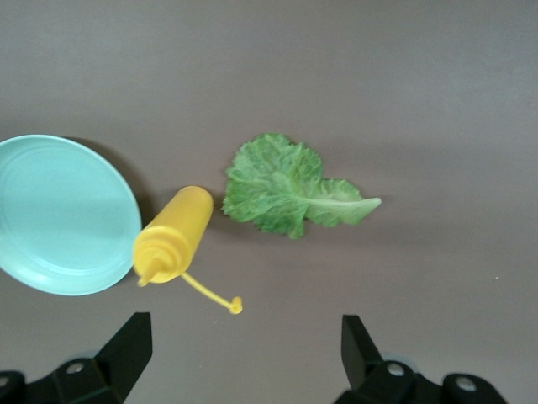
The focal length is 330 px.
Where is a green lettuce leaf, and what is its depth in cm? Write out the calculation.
Position in the image: (277, 188)
Opposite edges: (235, 156), (329, 226)
Apparent size = √((329 - 235)² + (226 - 156)²) = 117 px
Physical size ≈ 13.6 cm
Distance = focal length × physical size / apparent size = 330 × 13.6 / 117 = 38.4 cm
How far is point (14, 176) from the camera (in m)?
0.37
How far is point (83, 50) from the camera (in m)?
0.34
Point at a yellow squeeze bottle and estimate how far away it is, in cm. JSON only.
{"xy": [166, 244], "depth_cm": 25.1}
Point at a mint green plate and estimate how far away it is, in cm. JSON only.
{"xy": [70, 214], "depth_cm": 39.2}
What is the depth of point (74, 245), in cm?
40.4
